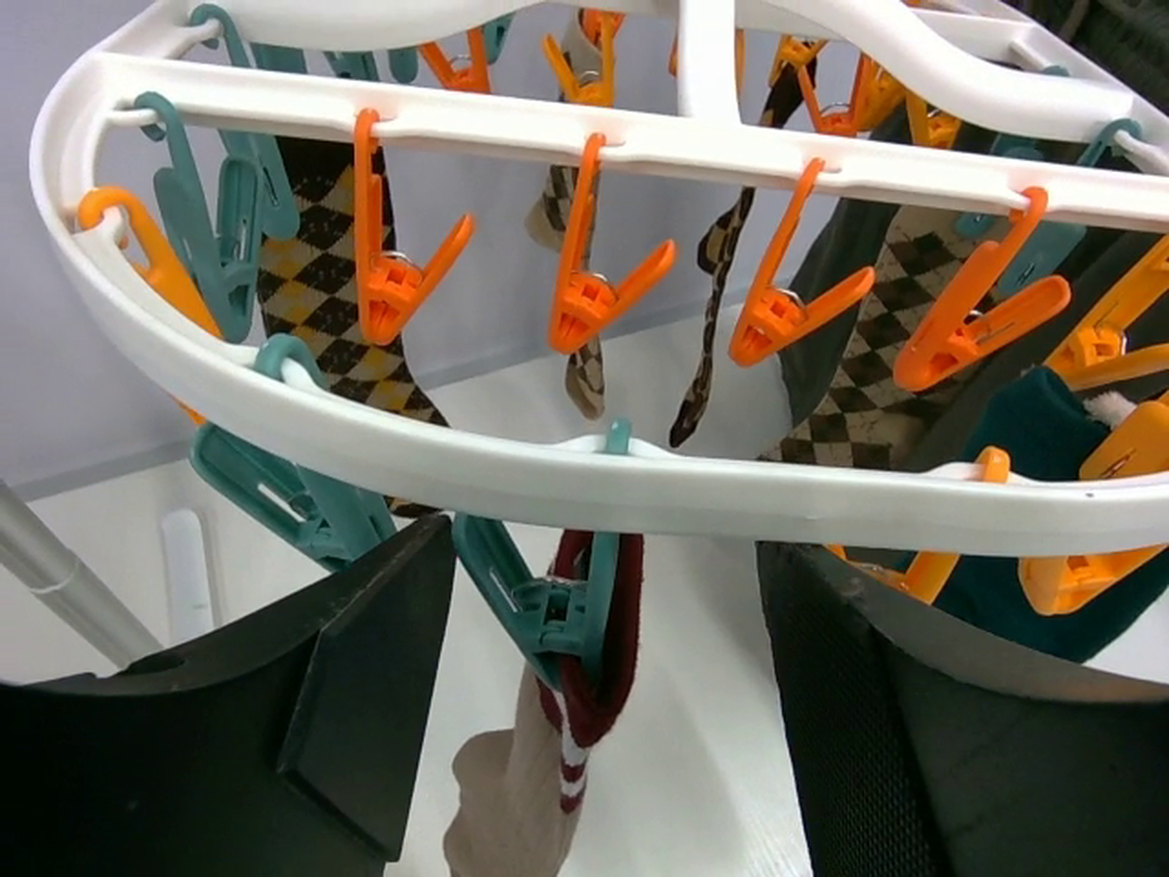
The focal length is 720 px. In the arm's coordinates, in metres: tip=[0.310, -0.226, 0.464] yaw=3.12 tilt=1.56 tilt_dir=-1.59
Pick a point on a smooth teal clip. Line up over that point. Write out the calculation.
Smooth teal clip: at (548, 612)
Going straight down, the gripper lands at: (547, 876)
Error right in the image ≈ -0.009 m
Error up in the image ≈ -0.014 m (as if seen from straight overhead; perspective puts the point's pixel above the landing spot)
Image right, in the arm's axes = (cos(yaw), sin(yaw)) = (cos(3.12), sin(3.12)) = (-1.000, 0.022)
Image up, in the arm's axes = (-sin(yaw), cos(yaw)) = (-0.022, -1.000)
Move = error right × image right + error up × image up = -0.009 × (-1.000, 0.022) + (-0.014) × (-0.022, -1.000) = (0.009, 0.014) m
Target = tip + move = (0.310, -0.226) + (0.009, 0.014) = (0.319, -0.212) m
Distance to move = √(0.009² + 0.014²) = 0.017 m
Already lined up (within 0.02 m)? 0.017 < 0.02, so yes
